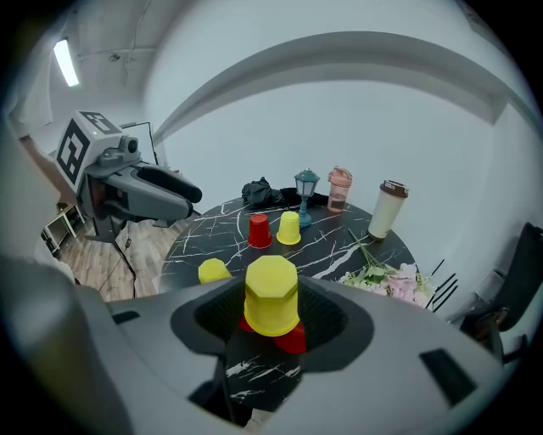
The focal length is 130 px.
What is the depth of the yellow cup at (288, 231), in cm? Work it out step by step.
Physical size ≈ 9.2 cm
Endpoints: (288, 211), (288, 244)
Size in the image = 244 − 211 = 33 px
Depth = focal length × physical size / size in the image = 130 × 9.2 / 33 = 36.2 cm
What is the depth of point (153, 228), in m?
1.62
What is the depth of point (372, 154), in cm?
46.2
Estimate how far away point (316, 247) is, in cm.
34.7
